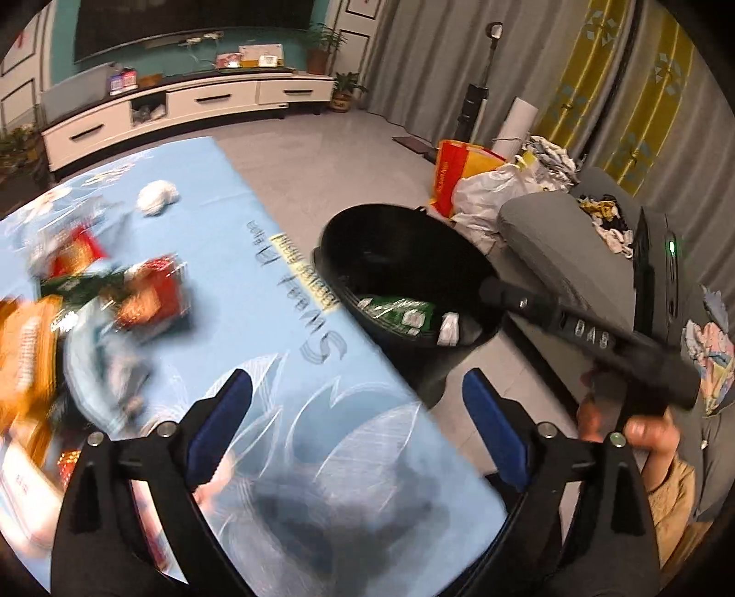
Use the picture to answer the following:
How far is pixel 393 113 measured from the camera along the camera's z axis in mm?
2105

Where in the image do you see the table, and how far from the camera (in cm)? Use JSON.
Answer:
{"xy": [285, 368], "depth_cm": 20.3}

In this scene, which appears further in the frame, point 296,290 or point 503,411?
point 296,290

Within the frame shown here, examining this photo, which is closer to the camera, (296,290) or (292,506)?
(292,506)

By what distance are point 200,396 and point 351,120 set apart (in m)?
2.306

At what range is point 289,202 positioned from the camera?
3.430ft

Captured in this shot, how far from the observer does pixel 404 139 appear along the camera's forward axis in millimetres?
1874

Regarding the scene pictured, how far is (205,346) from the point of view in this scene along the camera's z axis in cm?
19.6

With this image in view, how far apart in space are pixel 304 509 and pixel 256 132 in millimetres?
1850

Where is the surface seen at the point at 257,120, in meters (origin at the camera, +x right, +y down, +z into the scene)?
(-0.687, -1.228, 1.616)

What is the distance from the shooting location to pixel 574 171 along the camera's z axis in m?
0.920

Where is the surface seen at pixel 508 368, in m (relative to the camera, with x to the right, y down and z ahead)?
(0.473, 0.229, 0.768)

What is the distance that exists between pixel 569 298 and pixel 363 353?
58.4cm

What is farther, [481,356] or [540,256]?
[481,356]

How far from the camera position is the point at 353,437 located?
181 millimetres

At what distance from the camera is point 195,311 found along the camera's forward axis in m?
0.213

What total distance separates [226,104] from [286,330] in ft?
6.037

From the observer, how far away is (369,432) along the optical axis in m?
0.186
